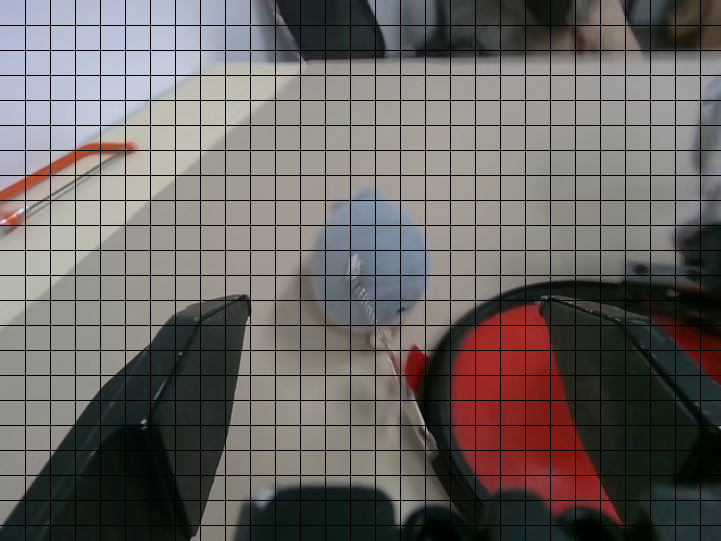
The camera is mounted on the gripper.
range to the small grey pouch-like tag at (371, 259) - 25.8 centimetres.
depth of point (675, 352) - 7.0 centimetres.
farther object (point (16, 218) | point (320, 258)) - Point (16, 218).
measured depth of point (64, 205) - 45.1 centimetres.
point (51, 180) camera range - 50.8 centimetres.
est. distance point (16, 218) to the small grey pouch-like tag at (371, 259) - 40.8 centimetres.
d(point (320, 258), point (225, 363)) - 18.3 centimetres.
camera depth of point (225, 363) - 8.6 centimetres.
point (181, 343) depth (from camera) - 7.0 centimetres.
